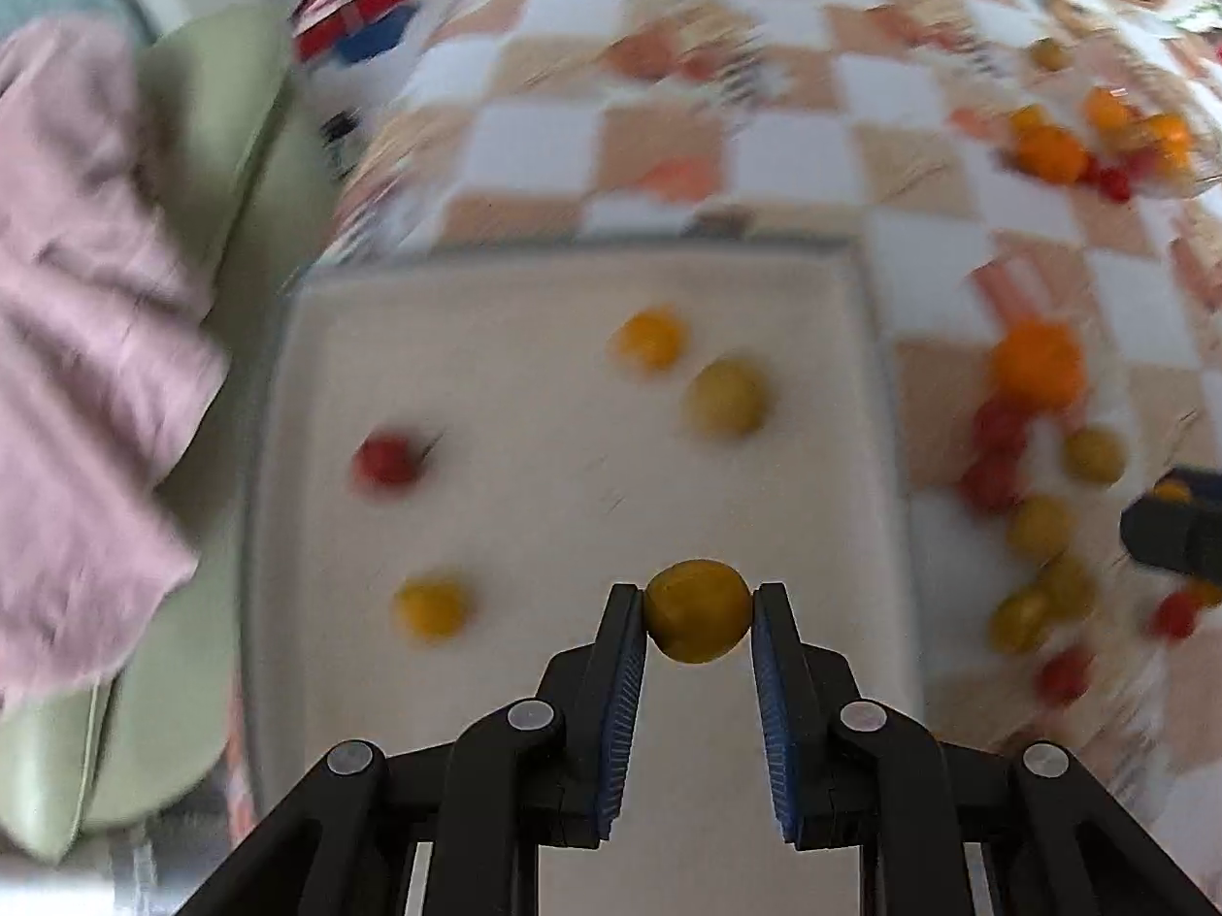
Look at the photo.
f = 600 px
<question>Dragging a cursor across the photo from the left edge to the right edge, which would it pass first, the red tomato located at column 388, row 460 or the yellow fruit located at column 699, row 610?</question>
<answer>the red tomato</answer>
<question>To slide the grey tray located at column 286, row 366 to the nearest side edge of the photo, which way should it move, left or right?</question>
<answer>left</answer>
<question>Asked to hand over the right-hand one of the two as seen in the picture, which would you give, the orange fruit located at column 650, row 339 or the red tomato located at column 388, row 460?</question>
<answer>the orange fruit</answer>
